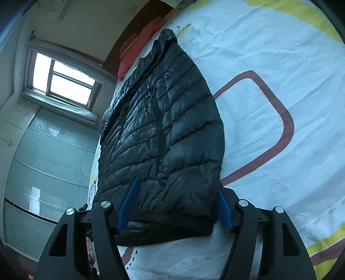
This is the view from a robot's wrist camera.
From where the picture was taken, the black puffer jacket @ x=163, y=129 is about 18 cm away.
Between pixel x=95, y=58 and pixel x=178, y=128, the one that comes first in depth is pixel x=178, y=128.
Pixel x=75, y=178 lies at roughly 172 cm from the camera.
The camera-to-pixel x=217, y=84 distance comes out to 15 cm.
